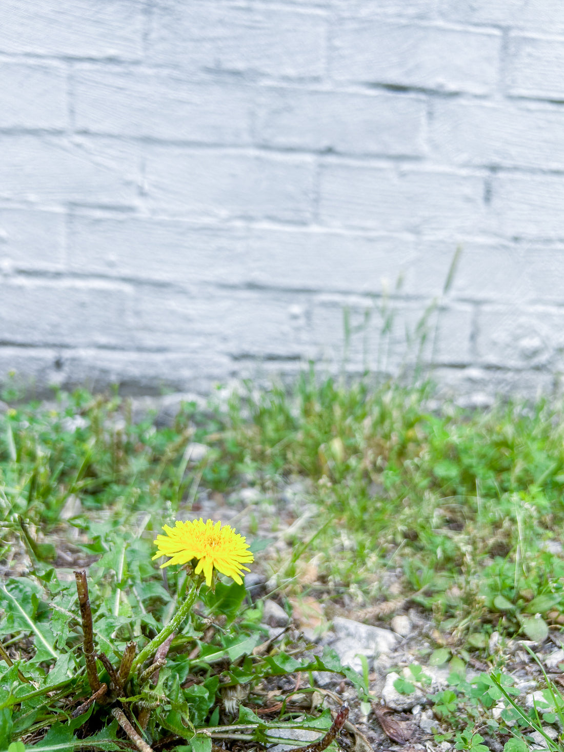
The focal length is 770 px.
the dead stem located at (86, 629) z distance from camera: 27.7 centimeters.
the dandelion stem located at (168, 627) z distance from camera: 27.8 centimeters.
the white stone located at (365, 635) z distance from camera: 37.9 centimeters.
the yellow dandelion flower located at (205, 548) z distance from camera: 27.1 centimeters.
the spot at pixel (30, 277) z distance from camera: 56.5 centimeters.
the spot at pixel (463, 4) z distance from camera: 52.5 centimeters.
